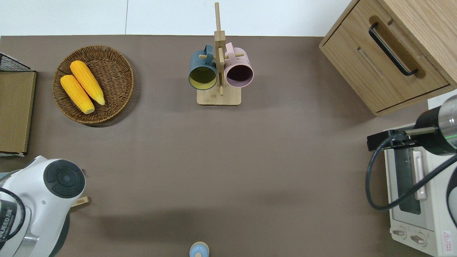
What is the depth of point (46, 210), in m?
0.383
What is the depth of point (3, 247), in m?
0.344
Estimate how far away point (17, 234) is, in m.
0.358
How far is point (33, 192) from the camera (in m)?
0.386
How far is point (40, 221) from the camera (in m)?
0.379
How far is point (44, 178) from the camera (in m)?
0.385
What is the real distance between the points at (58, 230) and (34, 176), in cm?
9.7
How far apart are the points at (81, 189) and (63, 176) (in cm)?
3.8
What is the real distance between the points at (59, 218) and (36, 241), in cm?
4.0
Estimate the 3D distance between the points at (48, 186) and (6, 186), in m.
0.119
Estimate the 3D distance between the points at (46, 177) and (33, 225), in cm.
7.2
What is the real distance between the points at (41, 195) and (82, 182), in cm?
6.1
